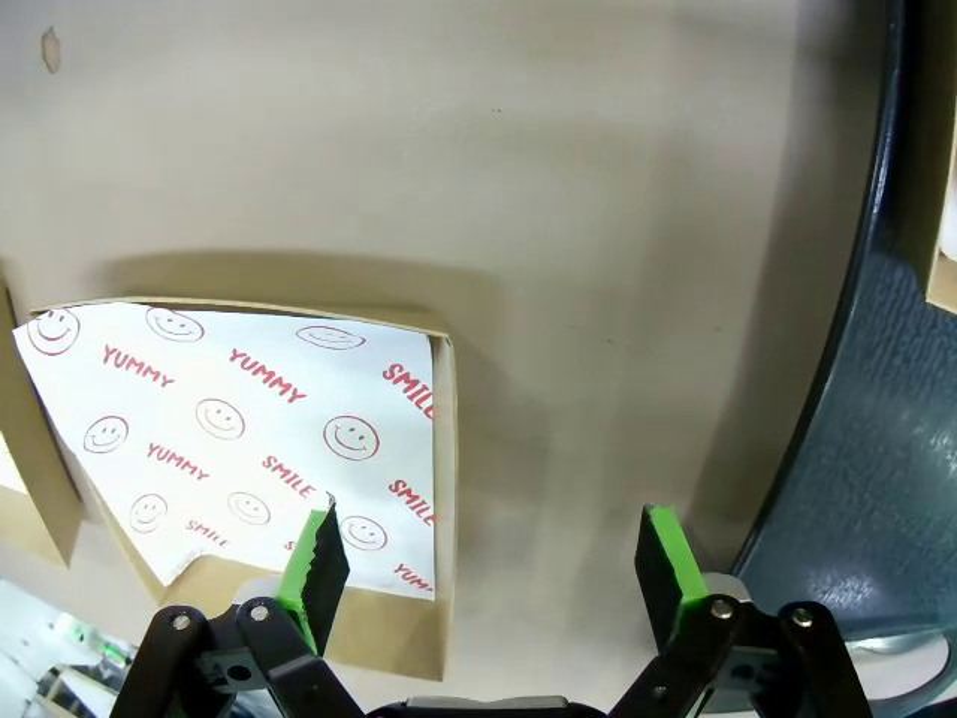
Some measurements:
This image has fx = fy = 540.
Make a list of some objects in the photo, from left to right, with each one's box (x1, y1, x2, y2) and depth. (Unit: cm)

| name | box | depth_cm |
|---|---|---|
| cardboard box | [0, 266, 84, 565] | 17.6 |
| white printed paper sheet | [13, 302, 435, 600] | 17.0 |
| cardboard box | [61, 296, 458, 681] | 19.5 |

